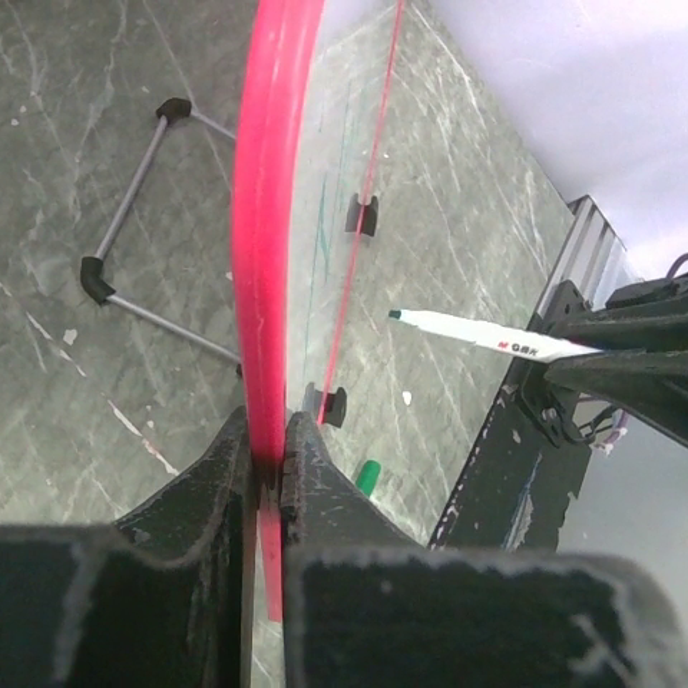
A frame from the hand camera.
the marker at 538,347 along-axis distance ahead of gripper: 6.3 centimetres
the marker at 538,347 offset left or right of the jaws: right 9.2 centimetres
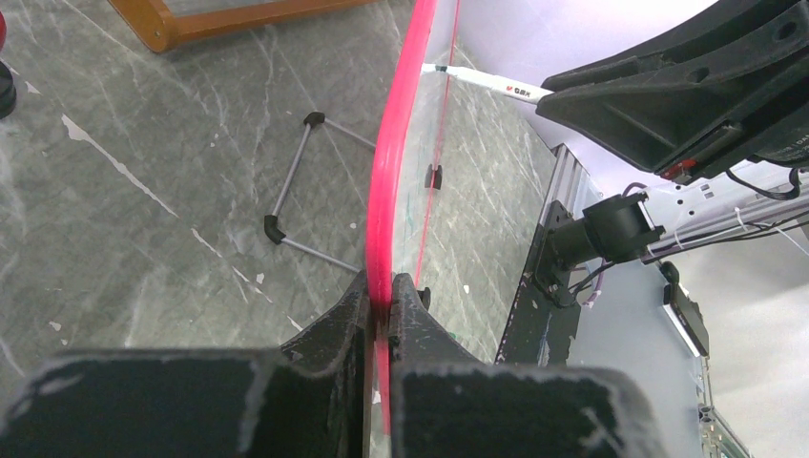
the white marker at 527,93 along-axis distance ahead of gripper: 14.0 centimetres
the white marker at 527,93 offset left or right of the jaws: right 7.9 centimetres
